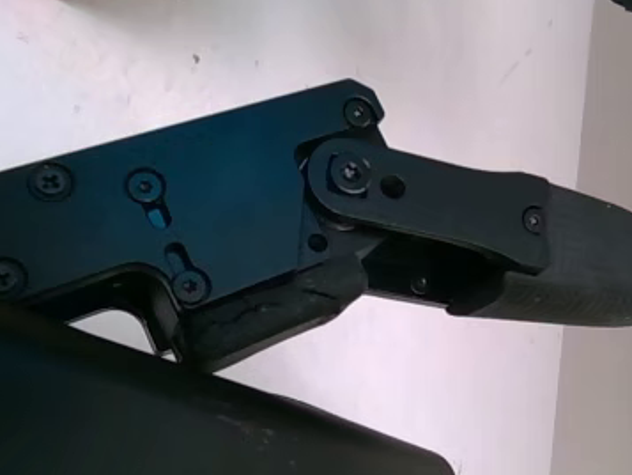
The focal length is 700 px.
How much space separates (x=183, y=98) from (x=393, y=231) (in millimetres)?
194

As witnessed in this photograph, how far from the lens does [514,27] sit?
0.581 m

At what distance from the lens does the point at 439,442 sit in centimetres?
41.4

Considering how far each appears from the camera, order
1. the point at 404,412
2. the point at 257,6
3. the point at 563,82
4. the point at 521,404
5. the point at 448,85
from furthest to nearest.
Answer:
the point at 563,82 > the point at 521,404 > the point at 448,85 > the point at 404,412 > the point at 257,6

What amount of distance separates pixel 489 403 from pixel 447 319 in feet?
0.283

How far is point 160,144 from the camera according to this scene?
86 mm

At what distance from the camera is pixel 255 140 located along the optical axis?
0.090 m

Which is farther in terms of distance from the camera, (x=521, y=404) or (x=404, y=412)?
(x=521, y=404)

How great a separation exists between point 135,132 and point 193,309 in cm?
17.9

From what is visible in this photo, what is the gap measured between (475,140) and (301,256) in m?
0.432

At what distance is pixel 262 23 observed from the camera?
0.311 metres

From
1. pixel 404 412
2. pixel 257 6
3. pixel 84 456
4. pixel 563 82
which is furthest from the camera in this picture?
pixel 563 82

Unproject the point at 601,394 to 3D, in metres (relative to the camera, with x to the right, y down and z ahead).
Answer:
(0.343, 0.188, 0.794)

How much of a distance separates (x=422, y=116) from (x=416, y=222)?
0.350 metres

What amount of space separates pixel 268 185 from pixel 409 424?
32.3 cm

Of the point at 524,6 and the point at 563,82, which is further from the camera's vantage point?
the point at 563,82

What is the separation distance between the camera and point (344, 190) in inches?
3.51

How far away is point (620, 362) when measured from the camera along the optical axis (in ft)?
2.622

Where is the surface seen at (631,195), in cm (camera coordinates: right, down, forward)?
(42.2, -5.7, 89.7)

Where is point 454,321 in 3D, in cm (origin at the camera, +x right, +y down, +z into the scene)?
(9.0, 5.5, 44.5)

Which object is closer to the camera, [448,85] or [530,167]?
[448,85]

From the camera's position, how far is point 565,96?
699mm

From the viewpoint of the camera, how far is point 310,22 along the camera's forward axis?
341mm
